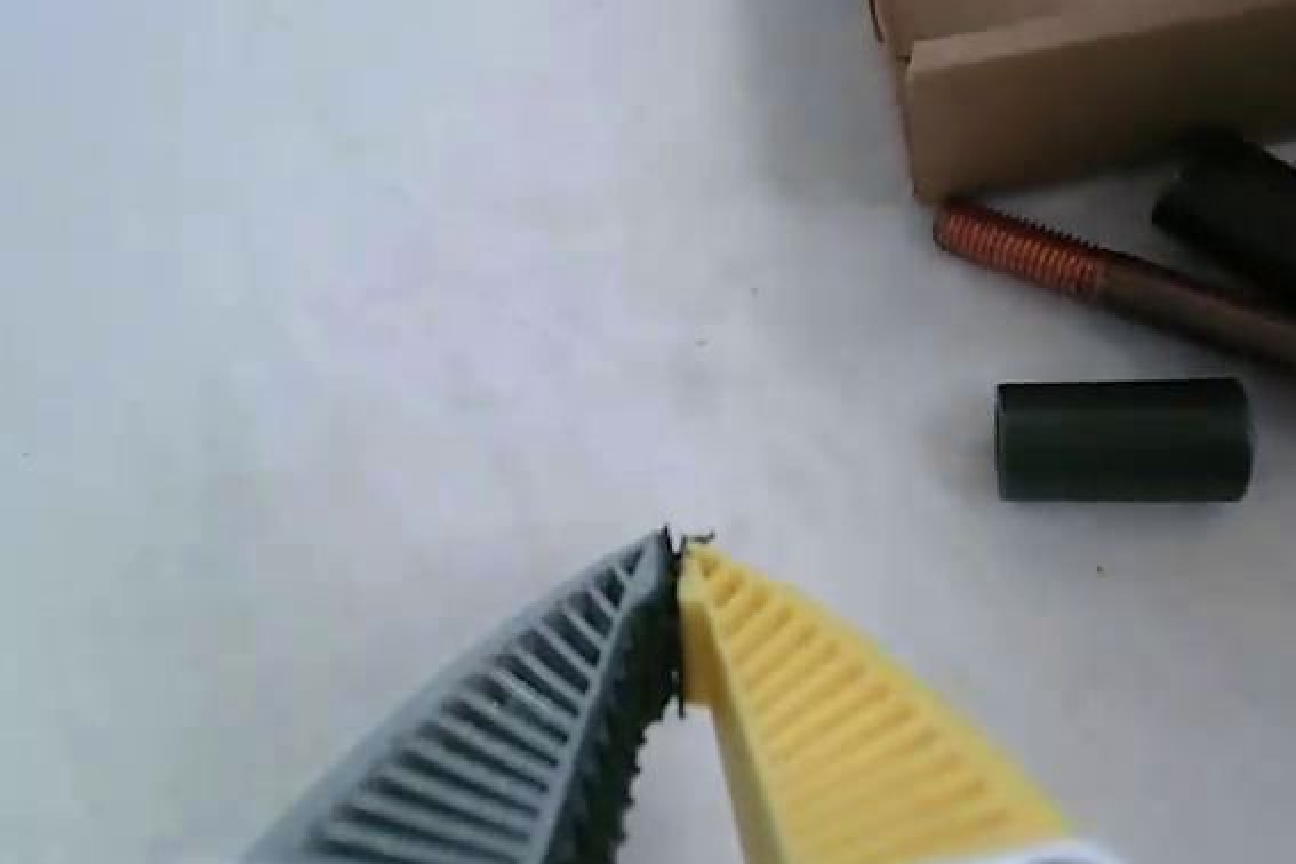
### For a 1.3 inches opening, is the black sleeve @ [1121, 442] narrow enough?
yes

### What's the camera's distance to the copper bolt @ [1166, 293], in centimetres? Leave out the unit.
16.2

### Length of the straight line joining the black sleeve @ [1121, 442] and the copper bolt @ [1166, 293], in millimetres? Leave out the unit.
28

